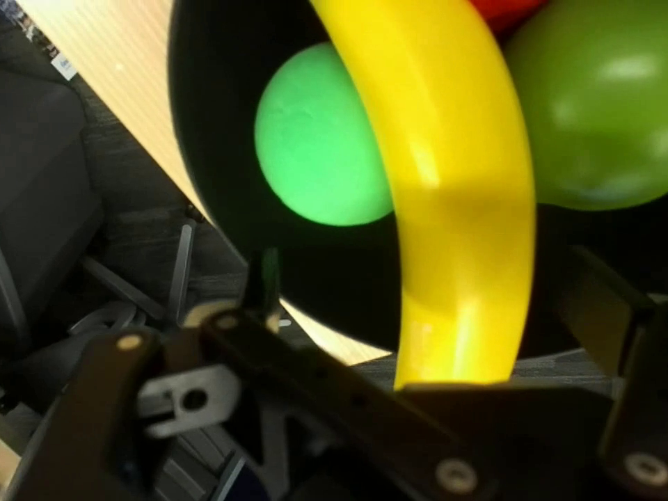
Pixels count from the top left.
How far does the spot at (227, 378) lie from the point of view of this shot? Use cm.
10.5 centimeters
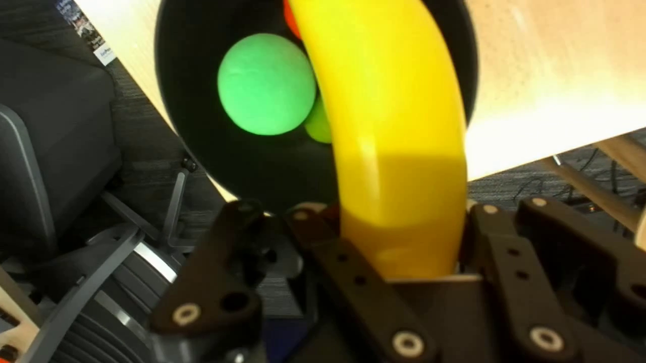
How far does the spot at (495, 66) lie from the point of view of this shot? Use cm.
24.7 centimeters
